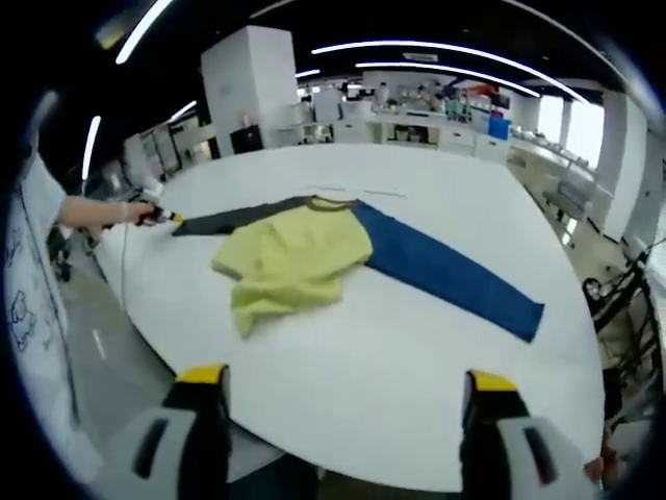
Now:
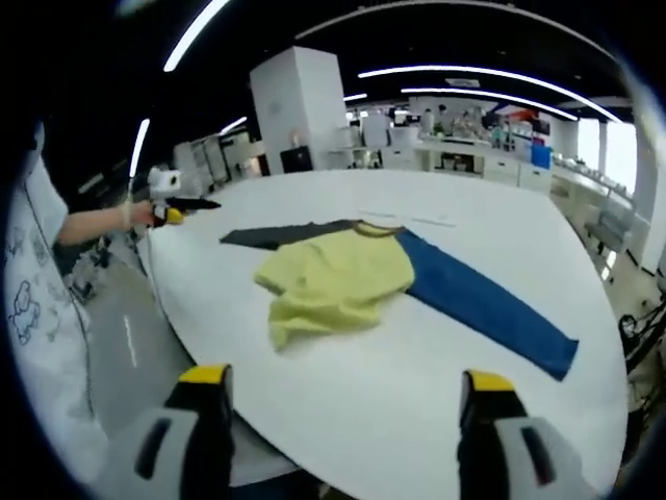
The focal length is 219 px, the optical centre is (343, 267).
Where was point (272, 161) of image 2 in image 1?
[222, 144]
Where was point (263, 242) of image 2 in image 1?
[218, 227]
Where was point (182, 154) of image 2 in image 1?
[132, 147]
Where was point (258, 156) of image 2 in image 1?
[208, 140]
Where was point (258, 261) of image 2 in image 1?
[213, 248]
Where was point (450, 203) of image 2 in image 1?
[404, 174]
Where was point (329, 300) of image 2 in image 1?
[288, 279]
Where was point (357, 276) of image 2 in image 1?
[314, 252]
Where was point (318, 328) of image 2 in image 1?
[282, 309]
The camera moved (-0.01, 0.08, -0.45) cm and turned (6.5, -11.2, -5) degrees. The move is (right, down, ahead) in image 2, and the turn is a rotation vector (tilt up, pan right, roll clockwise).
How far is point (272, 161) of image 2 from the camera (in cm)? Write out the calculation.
Same point in image 1: (222, 144)
Lens distortion: too large to triangulate
Depth by eye ~ 309.8 cm
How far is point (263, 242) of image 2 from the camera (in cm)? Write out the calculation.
Same point in image 1: (218, 227)
Lens distortion: too large to triangulate
Depth by eye ~ 58.7 cm
